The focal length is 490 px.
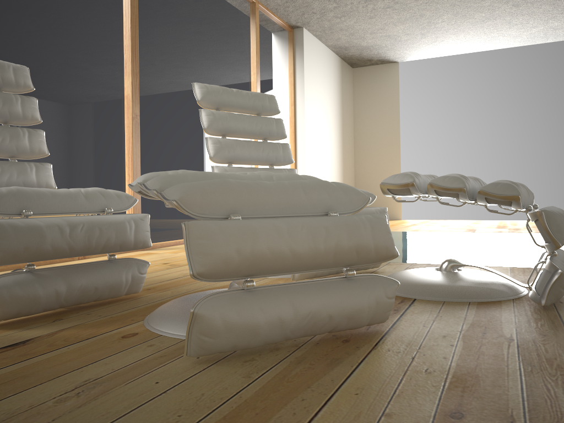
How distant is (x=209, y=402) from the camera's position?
829 mm

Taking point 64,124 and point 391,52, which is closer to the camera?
point 64,124

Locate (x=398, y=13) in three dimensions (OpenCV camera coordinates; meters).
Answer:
(1.33, -2.09, 5.58)

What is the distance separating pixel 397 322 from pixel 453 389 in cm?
47

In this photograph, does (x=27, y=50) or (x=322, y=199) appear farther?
(x=27, y=50)

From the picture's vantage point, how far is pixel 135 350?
113cm

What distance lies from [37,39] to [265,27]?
3049mm

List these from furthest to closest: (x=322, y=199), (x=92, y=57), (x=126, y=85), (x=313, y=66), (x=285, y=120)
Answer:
(x=313, y=66) > (x=285, y=120) > (x=126, y=85) > (x=92, y=57) > (x=322, y=199)

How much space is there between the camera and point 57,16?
2857 millimetres

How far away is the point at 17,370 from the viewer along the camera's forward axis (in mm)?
1006

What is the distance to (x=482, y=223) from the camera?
6.27 metres

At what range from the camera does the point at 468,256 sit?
2.78 metres

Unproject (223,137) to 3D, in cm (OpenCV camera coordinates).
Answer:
(-31, -31, 258)

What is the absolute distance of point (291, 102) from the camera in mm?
5977

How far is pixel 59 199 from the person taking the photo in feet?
5.09

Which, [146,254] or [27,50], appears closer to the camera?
[27,50]

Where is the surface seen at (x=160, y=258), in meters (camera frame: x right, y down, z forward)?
(-0.74, 0.37, 2.95)

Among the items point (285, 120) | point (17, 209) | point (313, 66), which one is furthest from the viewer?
point (313, 66)

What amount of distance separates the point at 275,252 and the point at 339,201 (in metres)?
0.32

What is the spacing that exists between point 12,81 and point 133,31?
4.78ft

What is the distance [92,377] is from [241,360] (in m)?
0.30

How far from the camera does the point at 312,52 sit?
622 centimetres

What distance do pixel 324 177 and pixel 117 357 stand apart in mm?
5608
